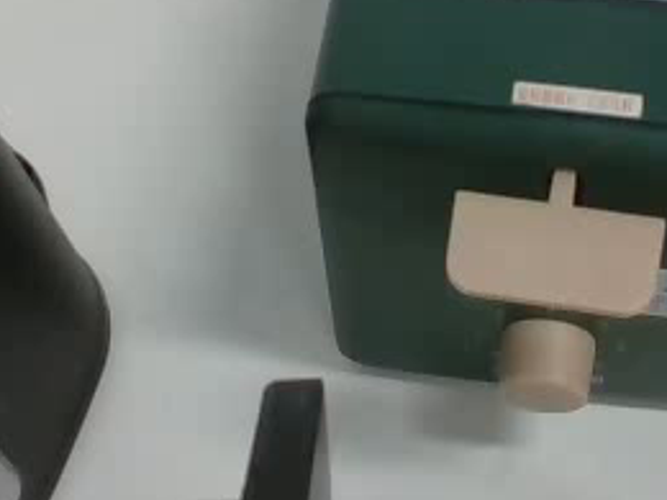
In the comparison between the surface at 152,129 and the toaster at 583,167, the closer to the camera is the toaster at 583,167.
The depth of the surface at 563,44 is 362 millimeters.
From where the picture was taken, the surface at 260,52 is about 562 millimeters away.
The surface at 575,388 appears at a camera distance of 432 millimeters.
